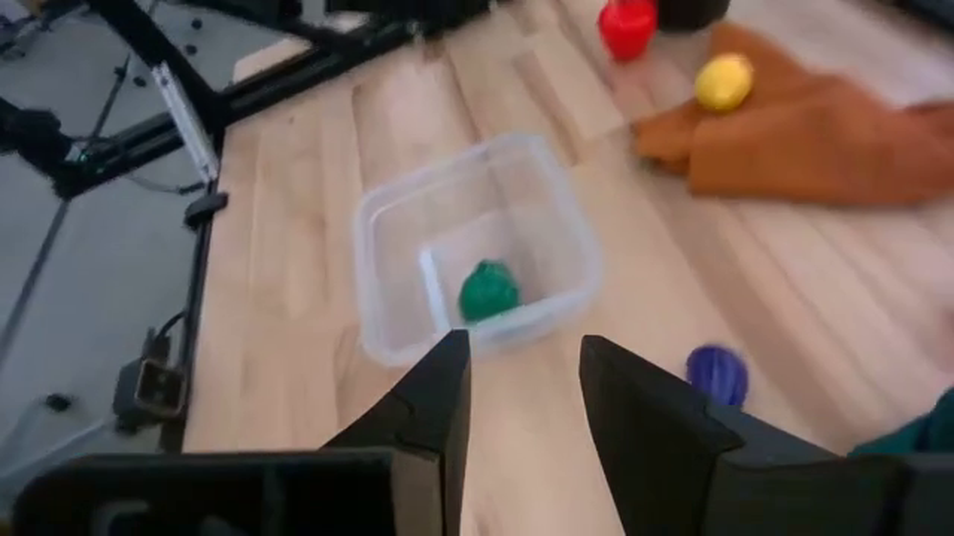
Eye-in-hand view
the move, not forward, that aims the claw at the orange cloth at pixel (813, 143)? Right 0.232 m and up 0.022 m
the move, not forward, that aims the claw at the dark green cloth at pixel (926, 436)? Right 0.208 m and down 0.100 m
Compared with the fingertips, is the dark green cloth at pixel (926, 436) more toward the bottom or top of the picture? Bottom
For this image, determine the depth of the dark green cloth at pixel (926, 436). ~0.232 m
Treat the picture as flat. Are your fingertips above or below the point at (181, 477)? Above
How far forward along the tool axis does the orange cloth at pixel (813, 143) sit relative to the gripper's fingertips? ~0.261 m
